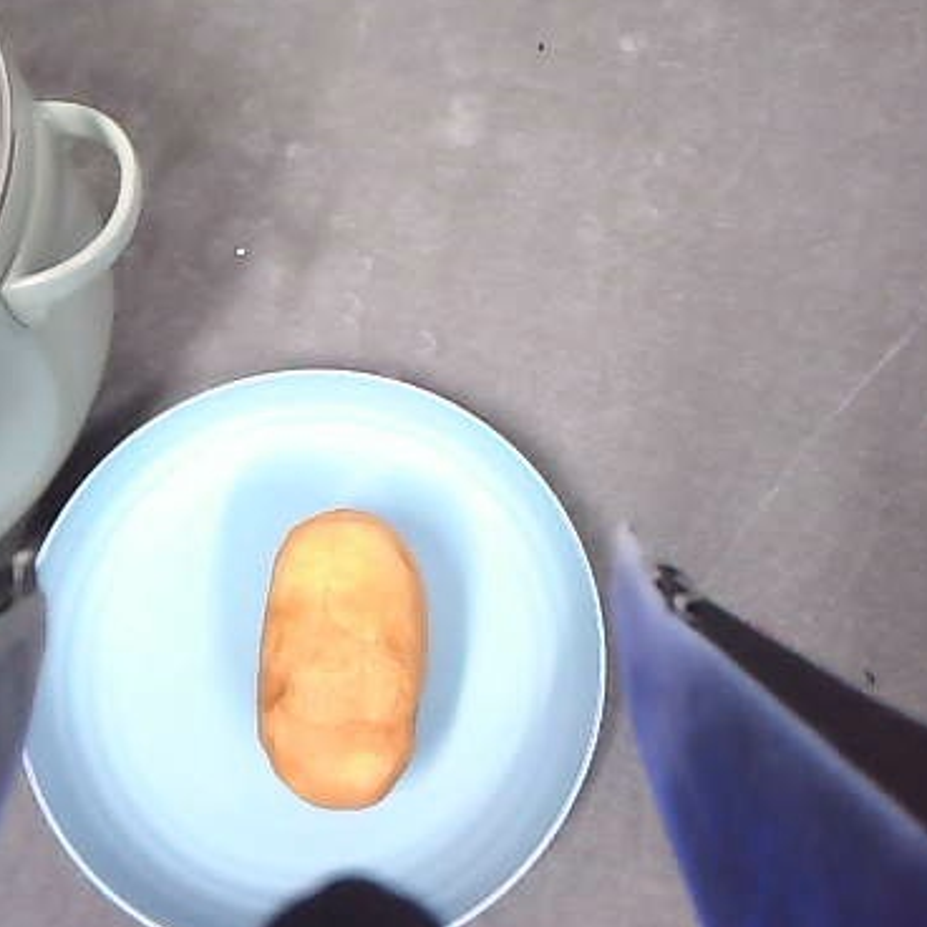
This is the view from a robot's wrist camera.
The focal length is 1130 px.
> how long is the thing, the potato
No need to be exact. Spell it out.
Ninety millimetres.
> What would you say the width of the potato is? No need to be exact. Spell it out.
Fifty-one millimetres.
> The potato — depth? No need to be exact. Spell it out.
Three hundred fifty-one millimetres.
